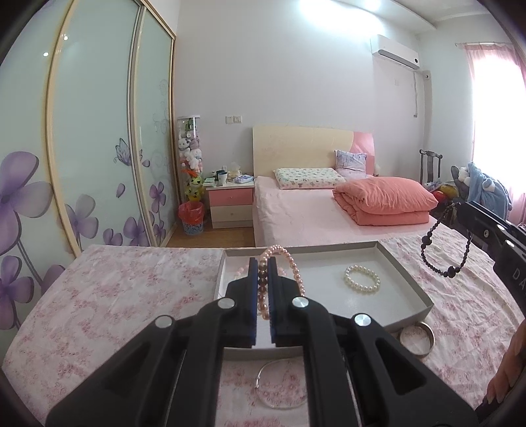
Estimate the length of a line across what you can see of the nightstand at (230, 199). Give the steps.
True span ≈ 46.6 cm
Opposite edges: (229, 182), (232, 227)
Apparent span = √((232 - 229)² + (227 - 182)²) = 45 px
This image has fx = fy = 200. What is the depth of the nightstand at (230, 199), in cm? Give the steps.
Depth = focal length · true span / apparent span = 200 · 46.6 / 45 = 207.1 cm
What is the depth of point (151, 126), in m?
1.439
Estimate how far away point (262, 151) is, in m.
2.086
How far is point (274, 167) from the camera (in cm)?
215.2
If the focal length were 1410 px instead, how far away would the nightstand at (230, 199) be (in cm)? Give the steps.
Depth = focal length · true span / apparent span = 1410 · 46.6 / 45 = 1460.1 cm
